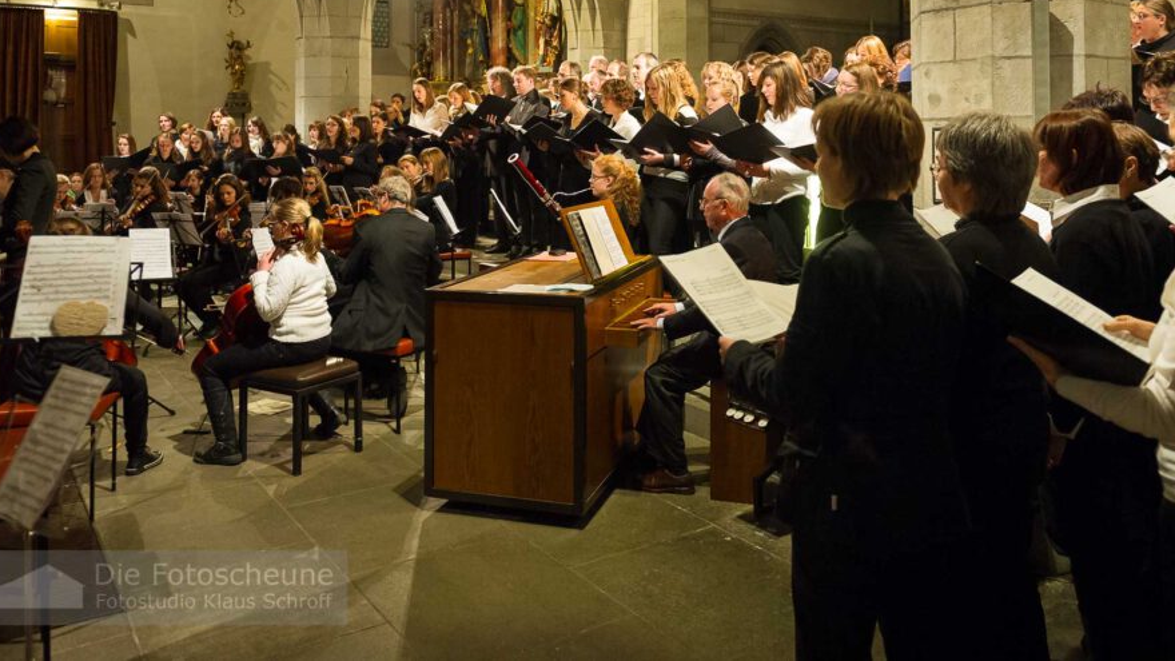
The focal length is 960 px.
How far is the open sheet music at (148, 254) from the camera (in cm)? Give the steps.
Opposite edges: (151, 227), (151, 281)
Real size ≈ 32.4 cm
Apparent size = 281 - 227 = 54 px
Distance from the camera = focal length × real size / apparent size = 960 × 32.4 / 54 = 576.0 cm
